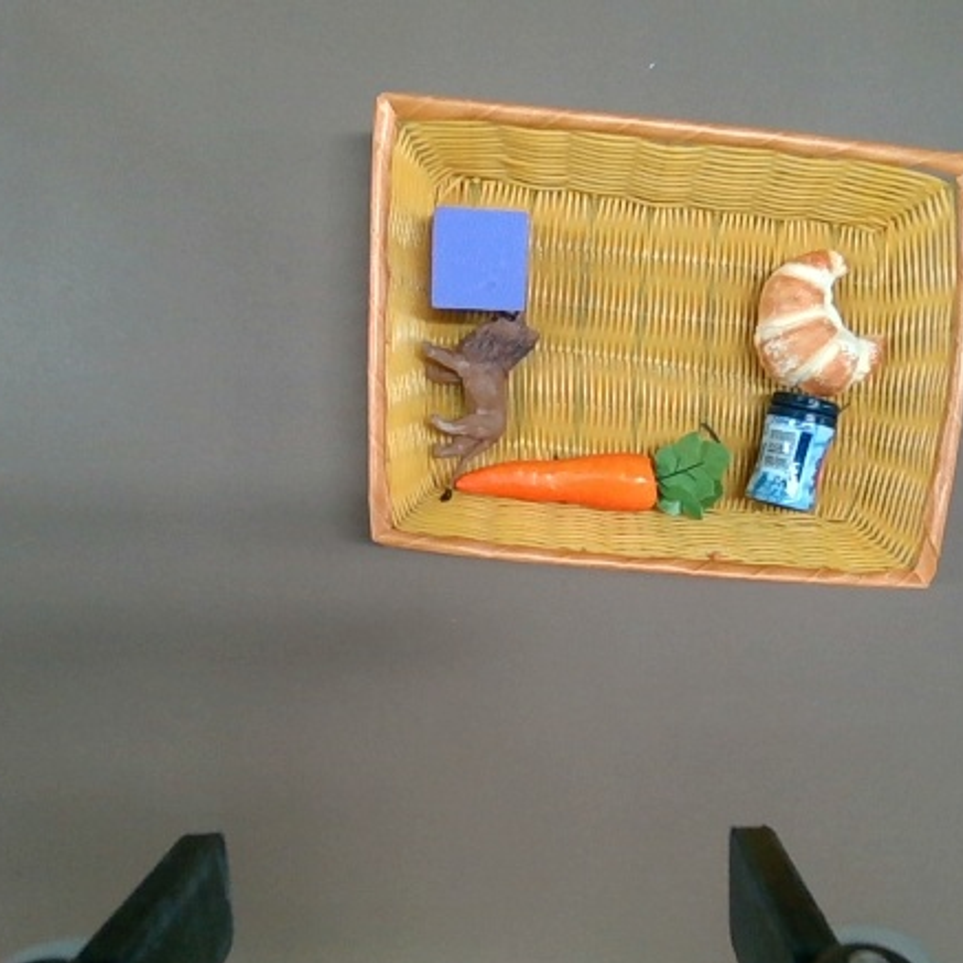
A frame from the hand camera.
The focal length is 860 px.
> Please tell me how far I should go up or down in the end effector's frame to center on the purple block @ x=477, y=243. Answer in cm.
Up 19.7 cm
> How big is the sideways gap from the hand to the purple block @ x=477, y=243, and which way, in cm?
Left 2.4 cm
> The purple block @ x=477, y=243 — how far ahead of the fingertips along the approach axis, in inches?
15.6 in
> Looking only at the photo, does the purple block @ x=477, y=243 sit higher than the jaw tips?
Yes
